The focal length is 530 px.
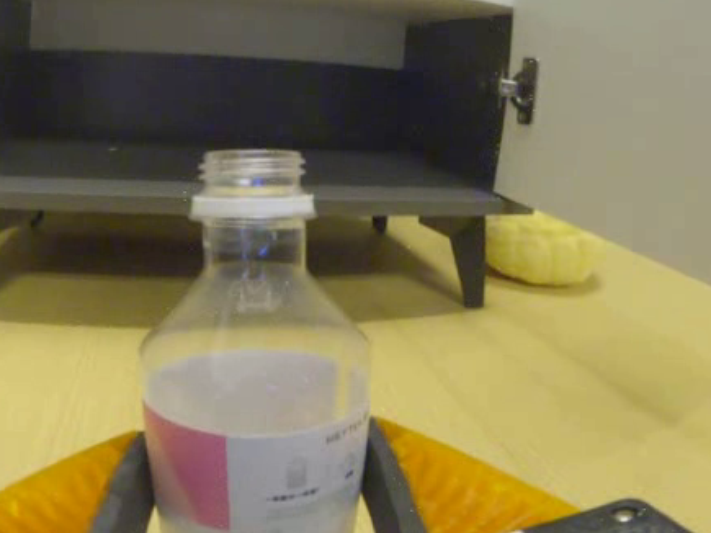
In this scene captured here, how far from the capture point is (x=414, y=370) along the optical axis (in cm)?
41.6

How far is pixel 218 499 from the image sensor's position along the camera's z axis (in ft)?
0.400

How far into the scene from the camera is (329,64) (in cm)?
59.7

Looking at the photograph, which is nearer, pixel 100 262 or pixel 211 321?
pixel 211 321

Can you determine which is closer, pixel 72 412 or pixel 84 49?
pixel 72 412

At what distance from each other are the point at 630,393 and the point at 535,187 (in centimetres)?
22.2

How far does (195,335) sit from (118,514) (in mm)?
55

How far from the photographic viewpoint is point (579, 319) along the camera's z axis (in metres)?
0.524

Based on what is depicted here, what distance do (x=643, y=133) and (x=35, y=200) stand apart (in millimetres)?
445

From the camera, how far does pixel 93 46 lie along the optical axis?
1.619ft

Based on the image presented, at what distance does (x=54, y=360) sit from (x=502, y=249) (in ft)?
1.539

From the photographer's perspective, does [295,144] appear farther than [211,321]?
Yes

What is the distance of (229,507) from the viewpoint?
0.122 m

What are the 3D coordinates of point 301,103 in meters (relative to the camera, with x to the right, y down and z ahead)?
(-0.063, -0.226, 0.610)

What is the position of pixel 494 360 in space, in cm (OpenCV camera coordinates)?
(12.3, 9.5, 44.2)

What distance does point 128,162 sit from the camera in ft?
1.481

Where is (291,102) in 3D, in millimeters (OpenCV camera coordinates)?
(-74, -227, 605)

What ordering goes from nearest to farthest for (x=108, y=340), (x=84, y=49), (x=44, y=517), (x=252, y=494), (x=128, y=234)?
(x=44, y=517) → (x=252, y=494) → (x=108, y=340) → (x=84, y=49) → (x=128, y=234)

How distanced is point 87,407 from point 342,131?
1.582 ft

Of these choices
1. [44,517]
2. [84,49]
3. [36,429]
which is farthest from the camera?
[84,49]

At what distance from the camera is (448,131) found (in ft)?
1.762

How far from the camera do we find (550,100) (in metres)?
0.388

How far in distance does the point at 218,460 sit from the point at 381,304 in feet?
1.314
